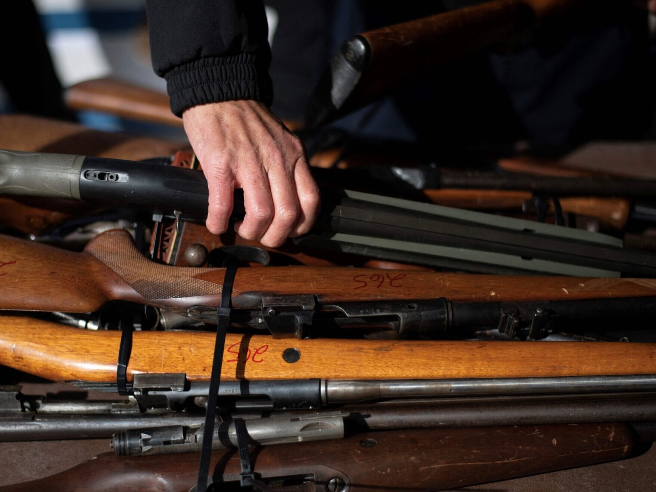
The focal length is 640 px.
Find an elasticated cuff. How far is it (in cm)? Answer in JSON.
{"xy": [218, 82], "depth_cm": 57.8}
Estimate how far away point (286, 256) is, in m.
0.614
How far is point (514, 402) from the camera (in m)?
0.538
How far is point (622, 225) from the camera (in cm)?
74.4
